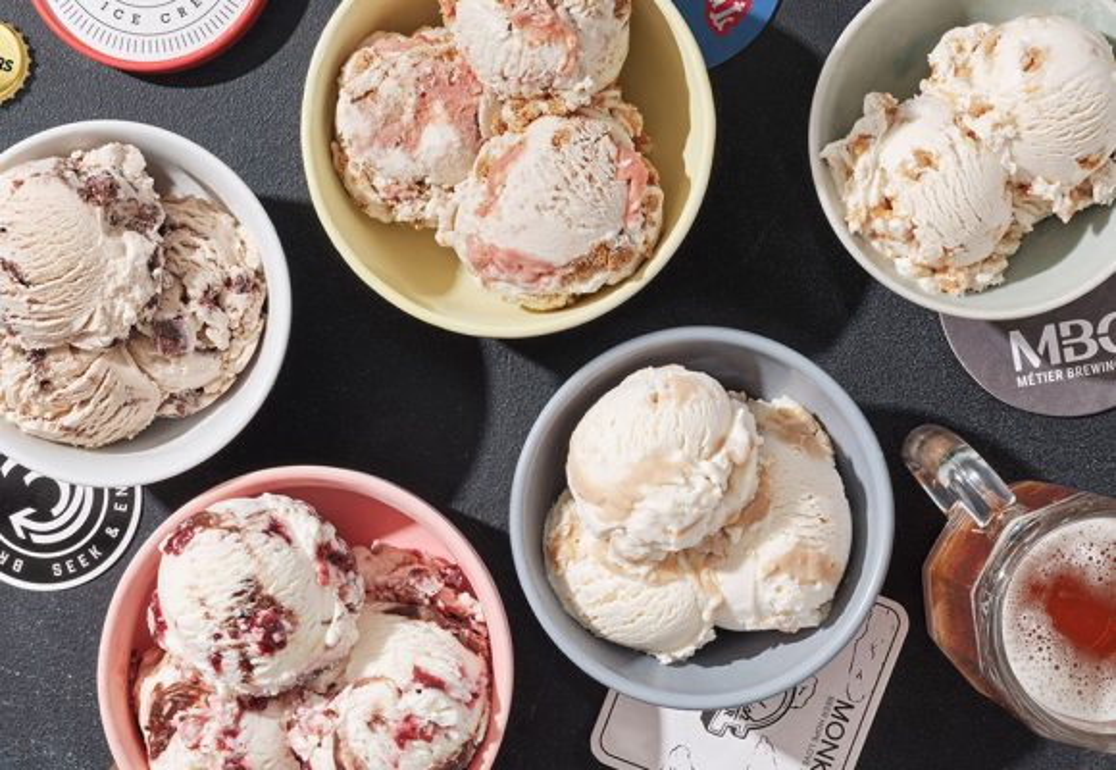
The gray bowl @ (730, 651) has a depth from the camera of 64.0 cm.
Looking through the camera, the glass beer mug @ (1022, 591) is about 63.7 cm away.
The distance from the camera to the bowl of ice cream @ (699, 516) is 59.4 cm.
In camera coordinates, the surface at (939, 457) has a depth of 64.8 cm.
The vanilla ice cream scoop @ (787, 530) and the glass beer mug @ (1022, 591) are 8.6 cm apart.
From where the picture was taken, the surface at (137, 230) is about 61.9 cm away.
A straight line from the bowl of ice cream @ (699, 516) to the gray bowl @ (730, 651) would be 6.8 cm long.
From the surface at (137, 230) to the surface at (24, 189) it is 3.7 cm.
